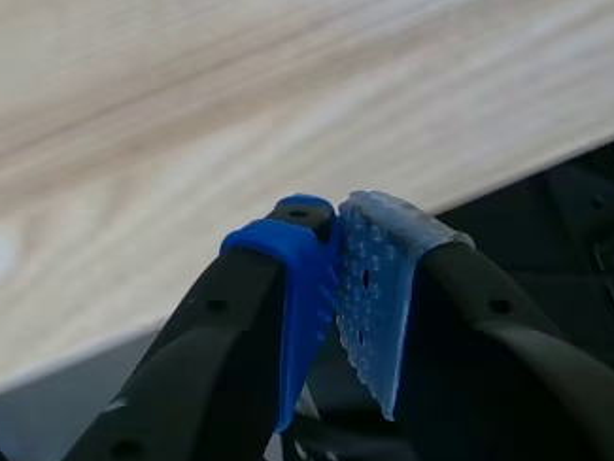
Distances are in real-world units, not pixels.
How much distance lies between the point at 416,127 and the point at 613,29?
52 mm

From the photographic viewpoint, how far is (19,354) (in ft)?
0.54

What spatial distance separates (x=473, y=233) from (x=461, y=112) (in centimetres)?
23.6

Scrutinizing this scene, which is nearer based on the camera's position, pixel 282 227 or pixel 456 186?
pixel 282 227

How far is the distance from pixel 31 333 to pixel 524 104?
124 mm

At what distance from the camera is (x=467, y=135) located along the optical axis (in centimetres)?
17.1

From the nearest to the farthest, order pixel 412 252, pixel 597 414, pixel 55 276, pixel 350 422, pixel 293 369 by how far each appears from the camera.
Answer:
pixel 597 414 < pixel 412 252 < pixel 293 369 < pixel 55 276 < pixel 350 422

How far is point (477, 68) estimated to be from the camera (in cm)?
17.1

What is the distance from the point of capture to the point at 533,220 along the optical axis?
39.9cm

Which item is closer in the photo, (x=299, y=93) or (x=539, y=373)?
(x=539, y=373)

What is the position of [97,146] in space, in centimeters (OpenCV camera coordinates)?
(-4.8, -1.9, 16.7)

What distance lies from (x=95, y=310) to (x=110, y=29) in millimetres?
65

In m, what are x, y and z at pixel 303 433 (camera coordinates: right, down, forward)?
(-0.002, 0.107, 0.399)

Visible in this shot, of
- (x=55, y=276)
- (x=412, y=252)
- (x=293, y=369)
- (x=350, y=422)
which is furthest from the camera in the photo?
(x=350, y=422)

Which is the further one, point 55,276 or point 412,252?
point 55,276

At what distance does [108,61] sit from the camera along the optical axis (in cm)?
16.8

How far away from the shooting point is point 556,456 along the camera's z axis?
70 millimetres

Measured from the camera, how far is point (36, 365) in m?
0.17

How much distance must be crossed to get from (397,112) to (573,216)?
0.843ft

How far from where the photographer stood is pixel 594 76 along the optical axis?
0.17 meters

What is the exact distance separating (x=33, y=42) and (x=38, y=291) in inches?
2.26

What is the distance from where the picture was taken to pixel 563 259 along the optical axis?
39.7 centimetres

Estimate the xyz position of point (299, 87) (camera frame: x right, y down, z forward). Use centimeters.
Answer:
(-0.2, -3.3, 17.0)
